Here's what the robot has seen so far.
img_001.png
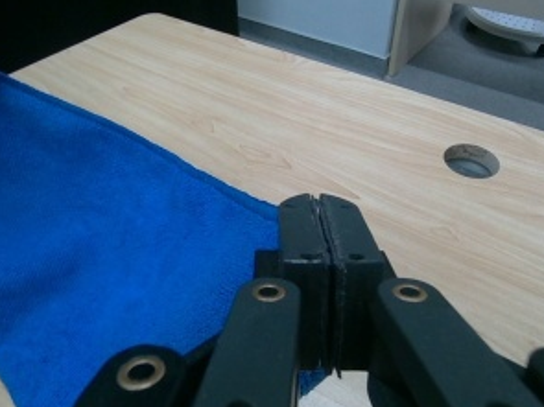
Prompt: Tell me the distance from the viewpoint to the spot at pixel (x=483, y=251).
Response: 30.1 cm.

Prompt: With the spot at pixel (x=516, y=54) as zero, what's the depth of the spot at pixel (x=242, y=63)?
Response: -112.2 cm.

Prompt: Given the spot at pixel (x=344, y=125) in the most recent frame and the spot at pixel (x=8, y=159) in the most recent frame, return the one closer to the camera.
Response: The spot at pixel (x=8, y=159) in the most recent frame.

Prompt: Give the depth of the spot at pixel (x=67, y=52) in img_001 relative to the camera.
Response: 57.0 cm.

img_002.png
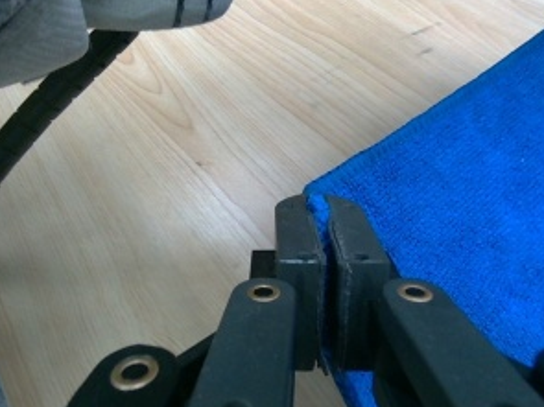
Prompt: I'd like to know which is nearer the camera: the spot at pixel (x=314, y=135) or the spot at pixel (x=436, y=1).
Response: The spot at pixel (x=314, y=135).

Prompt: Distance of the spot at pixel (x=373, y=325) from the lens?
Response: 7.4 cm.

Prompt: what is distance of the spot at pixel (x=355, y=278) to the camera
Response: 7.5 cm.

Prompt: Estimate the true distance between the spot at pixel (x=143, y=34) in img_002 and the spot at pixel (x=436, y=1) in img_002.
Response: 23.4 cm.

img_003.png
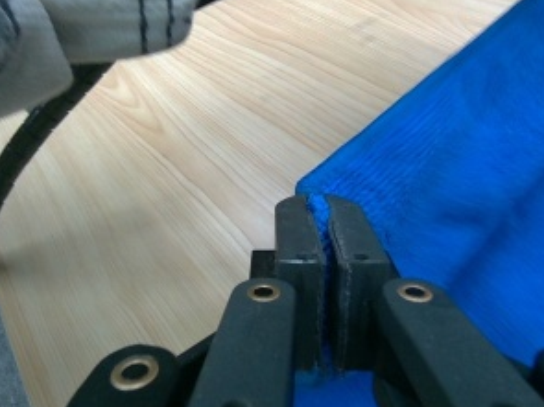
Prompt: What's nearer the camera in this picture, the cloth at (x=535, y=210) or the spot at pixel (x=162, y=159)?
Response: The cloth at (x=535, y=210).

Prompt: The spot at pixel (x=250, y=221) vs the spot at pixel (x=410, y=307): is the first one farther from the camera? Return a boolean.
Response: True

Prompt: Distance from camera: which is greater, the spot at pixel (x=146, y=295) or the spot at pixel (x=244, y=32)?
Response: The spot at pixel (x=244, y=32).

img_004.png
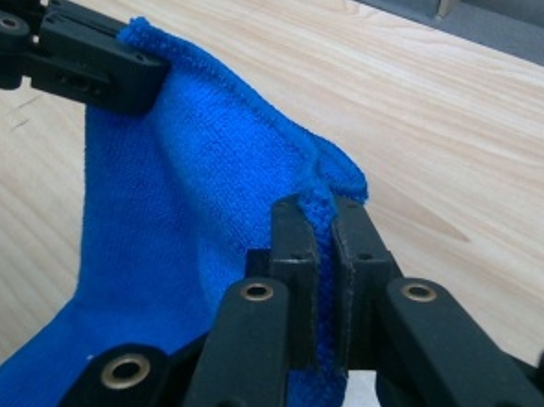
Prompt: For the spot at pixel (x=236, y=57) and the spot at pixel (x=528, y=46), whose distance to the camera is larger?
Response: The spot at pixel (x=528, y=46).

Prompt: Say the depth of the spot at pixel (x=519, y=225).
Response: 23.7 cm.

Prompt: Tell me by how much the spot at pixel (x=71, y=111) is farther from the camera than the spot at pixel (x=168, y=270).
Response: 15.6 cm.

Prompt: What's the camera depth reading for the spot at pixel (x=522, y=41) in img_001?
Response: 159.1 cm.

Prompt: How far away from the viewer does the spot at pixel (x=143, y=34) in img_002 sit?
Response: 29.3 cm.

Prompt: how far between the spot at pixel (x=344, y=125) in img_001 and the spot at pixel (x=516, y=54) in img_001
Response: 164.6 cm.

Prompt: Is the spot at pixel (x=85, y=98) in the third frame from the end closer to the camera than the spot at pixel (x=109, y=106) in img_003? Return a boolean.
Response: True

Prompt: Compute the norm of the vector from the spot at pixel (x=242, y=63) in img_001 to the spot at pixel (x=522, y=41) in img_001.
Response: 157.6 cm.

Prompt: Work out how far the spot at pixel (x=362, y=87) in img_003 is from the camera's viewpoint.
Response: 27.3 cm.

